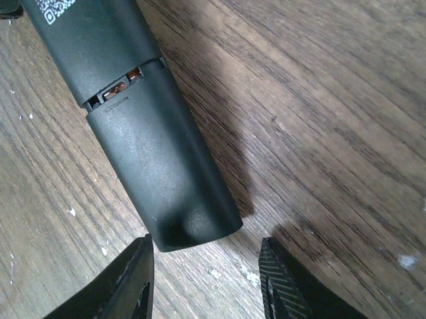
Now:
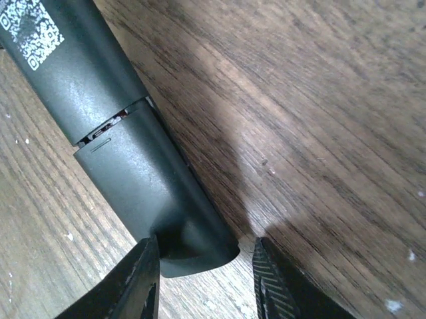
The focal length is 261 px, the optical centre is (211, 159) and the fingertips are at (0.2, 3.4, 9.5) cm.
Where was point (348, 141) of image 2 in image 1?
[361, 90]
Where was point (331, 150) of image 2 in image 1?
[343, 100]
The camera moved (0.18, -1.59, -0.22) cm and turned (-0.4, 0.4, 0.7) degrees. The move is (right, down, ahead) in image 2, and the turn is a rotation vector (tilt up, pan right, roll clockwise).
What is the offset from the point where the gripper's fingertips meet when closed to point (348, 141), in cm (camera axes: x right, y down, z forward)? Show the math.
In image 1: (361, 90)
Lens distortion: small
Corrected for the turn = (361, 90) rotated by (0.4, -0.4, -0.7) degrees = (358, 87)
Shift in y = 87 − 141 = -54 px
Pixels from centre = 87 − 159 = -72 px
Depth = (focal length × move down − pixels from centre × move ahead) / shift = (261 × (-1.59) − (-72) × (-0.22)) / (-54) = (-414.99 − 15.84) / (-54) = -430.83 / (-54) = 8.0 cm
Right of the camera = (x − centre x) × depth / focal length = (348 − 211) × 8.0 / 261 = 4.2 cm
Down from the camera = (y − centre y) × depth / focal length = (141 − 159) × 8.0 / 261 = -0.6 cm
From the fingertips = (right, down, depth) − fingertips = (4.2, -0.6, 8.0) − (0.2, 3.4, 9.5) = (4.0, -4.0, -1.5) cm
Is that point where the fingertips would close? no
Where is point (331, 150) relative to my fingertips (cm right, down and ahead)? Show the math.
In image 1: (343, 100)
Lens distortion: small
Corrected for the turn = (343, 100) rotated by (0.4, -0.4, -0.7) degrees = (340, 97)
Shift in y = 97 − 150 = -53 px
Pixels from centre = 97 − 159 = -62 px
Depth = (focal length × move down − pixels from centre × move ahead) / shift = (261 × (-1.59) − (-62) × (-0.22)) / (-53) = (-414.99 − 13.64) / (-53) = -428.63 / (-53) = 8.1 cm
Right of the camera = (x − centre x) × depth / focal length = (331 − 211) × 8.1 / 261 = 3.7 cm
Down from the camera = (y − centre y) × depth / focal length = (150 − 159) × 8.1 / 261 = -0.3 cm
From the fingertips = (right, down, depth) − fingertips = (3.7, -0.3, 8.1) − (0.2, 3.4, 9.5) = (3.5, -3.7, -1.4) cm
Is that point where the fingertips would close? no
